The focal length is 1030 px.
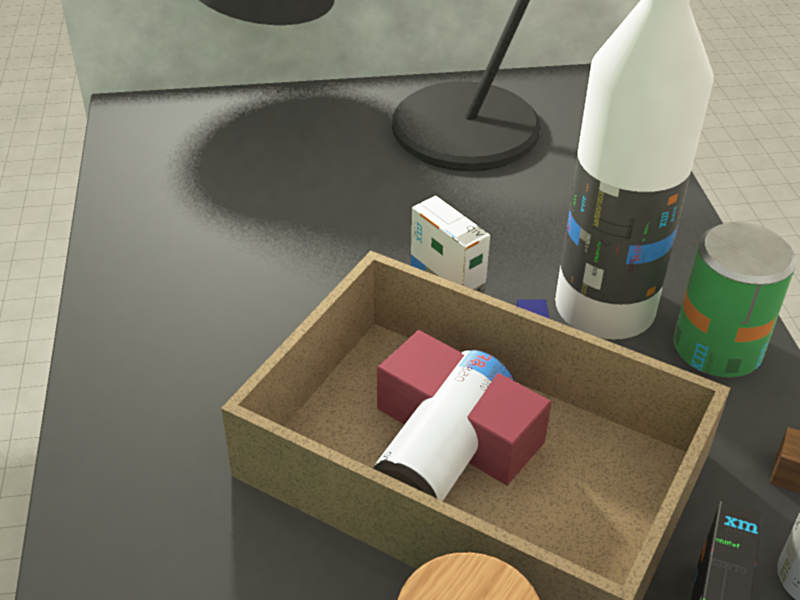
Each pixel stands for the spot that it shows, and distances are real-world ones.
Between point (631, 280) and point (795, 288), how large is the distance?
1.142 metres

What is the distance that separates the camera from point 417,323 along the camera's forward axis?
85.6 cm

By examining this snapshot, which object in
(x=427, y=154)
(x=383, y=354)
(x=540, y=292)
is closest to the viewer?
(x=383, y=354)

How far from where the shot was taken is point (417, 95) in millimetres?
1134

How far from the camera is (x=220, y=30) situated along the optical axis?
1.133 meters

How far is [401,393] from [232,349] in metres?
0.168

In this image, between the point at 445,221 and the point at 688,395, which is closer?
the point at 688,395

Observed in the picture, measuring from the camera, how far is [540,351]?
2.628 feet

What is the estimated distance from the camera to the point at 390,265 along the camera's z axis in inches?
32.72

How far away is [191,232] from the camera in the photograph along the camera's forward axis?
979 mm

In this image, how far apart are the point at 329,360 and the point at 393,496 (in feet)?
0.608

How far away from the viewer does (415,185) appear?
1.040m

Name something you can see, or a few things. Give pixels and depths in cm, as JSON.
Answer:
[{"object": "block", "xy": [493, 418], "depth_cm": 74.3}, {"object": "box", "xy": [449, 245], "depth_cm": 85.4}]

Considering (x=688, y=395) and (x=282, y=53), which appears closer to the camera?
(x=688, y=395)

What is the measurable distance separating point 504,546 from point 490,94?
628 mm

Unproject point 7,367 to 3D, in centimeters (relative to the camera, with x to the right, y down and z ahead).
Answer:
(-63.9, 11.0, 167.9)

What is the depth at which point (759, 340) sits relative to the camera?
0.818 m

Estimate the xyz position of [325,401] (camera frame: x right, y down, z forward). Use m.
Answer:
(-0.059, 0.080, 0.818)
